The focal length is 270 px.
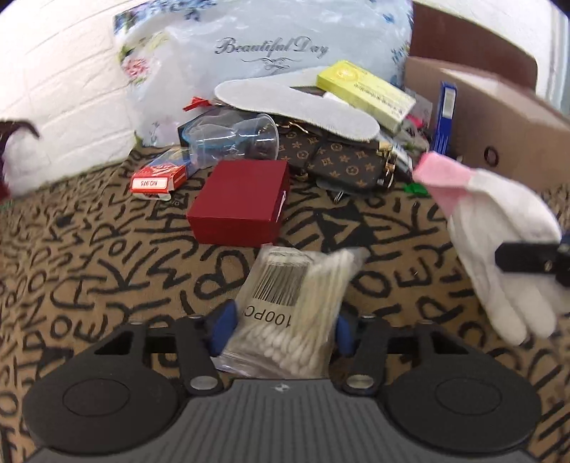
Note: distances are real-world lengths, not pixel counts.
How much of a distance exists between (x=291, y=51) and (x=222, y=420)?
433mm

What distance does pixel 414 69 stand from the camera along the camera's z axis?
1.070 feet

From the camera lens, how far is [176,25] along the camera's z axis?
0.27 m

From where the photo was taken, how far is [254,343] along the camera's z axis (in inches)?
5.00

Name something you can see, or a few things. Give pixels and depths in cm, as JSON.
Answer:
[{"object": "brown monogram wallet", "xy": [341, 164], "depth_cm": 24.9}, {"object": "grey felt insole", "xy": [295, 103], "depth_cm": 27.5}, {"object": "dark red cardboard box", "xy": [240, 203], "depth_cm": 20.2}]

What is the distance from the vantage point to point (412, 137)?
296 mm

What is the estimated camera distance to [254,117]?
28.5 centimetres

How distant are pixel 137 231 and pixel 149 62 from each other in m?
0.28

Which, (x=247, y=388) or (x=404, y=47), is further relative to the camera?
(x=404, y=47)

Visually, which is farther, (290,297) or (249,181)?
(249,181)

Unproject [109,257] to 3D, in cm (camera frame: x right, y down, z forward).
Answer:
(-16.0, 1.5, 21.0)

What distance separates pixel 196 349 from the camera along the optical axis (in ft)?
0.25

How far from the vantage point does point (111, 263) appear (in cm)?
20.5

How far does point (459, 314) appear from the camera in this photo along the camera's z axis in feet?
0.50

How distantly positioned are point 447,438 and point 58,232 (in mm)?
375

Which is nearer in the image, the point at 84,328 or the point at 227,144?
the point at 84,328

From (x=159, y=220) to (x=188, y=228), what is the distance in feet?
0.13

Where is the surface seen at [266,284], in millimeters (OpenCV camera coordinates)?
(-8, 25, 152)
